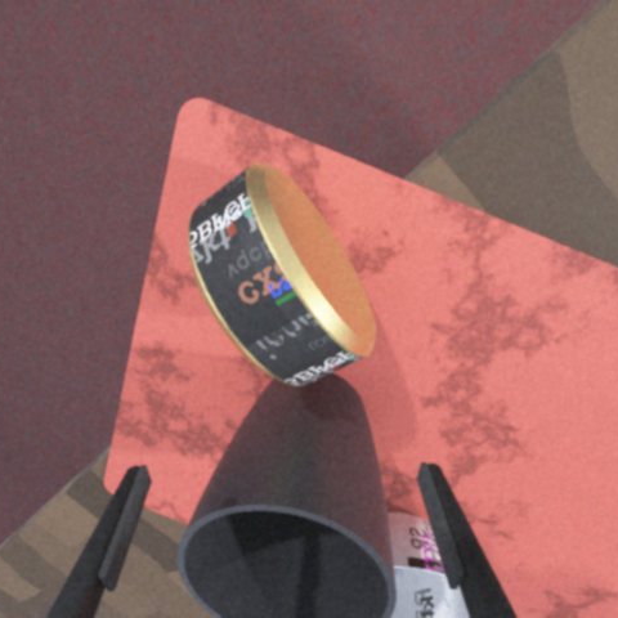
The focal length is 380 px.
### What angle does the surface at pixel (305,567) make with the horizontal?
about 86°

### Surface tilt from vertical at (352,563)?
about 3°

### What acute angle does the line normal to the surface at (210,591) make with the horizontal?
about 1°

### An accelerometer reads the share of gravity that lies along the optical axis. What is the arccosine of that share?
about 25°

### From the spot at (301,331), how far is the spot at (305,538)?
about 14 cm

